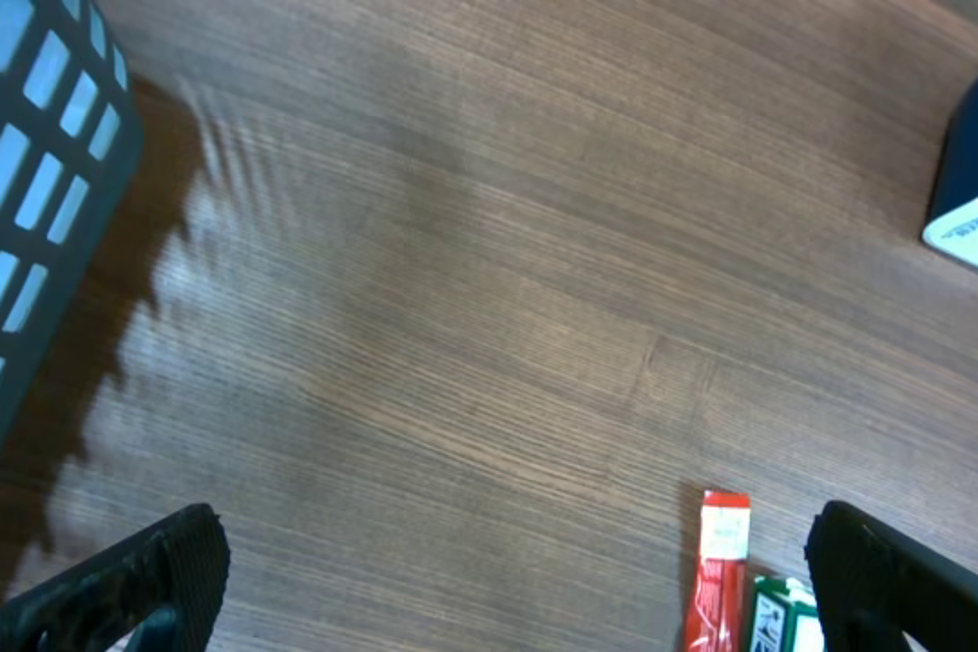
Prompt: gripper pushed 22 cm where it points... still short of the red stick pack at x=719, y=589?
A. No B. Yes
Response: A

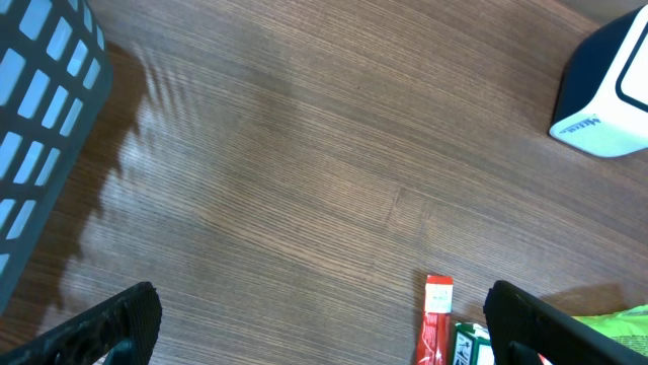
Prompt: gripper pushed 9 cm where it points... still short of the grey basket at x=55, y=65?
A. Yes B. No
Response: A

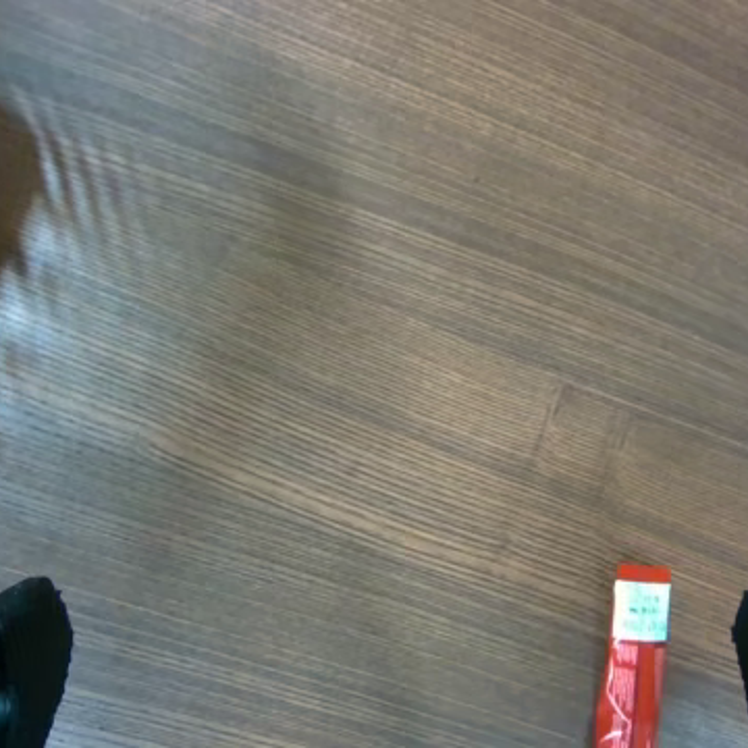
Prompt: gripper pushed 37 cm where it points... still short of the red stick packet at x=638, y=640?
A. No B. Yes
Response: A

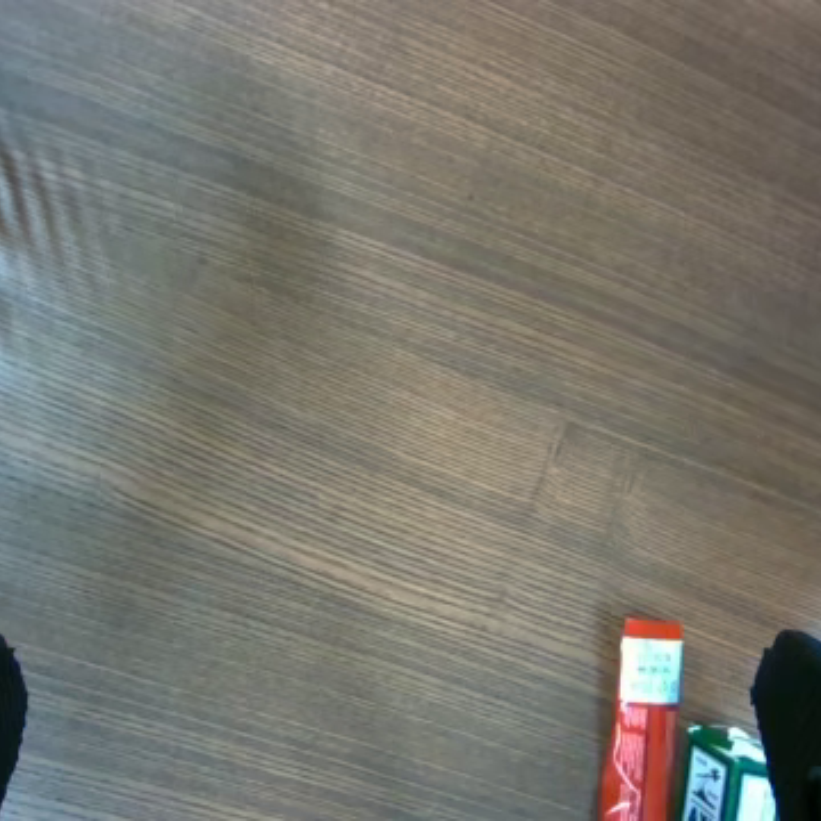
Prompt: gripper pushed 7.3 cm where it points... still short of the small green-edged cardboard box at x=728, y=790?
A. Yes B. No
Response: A

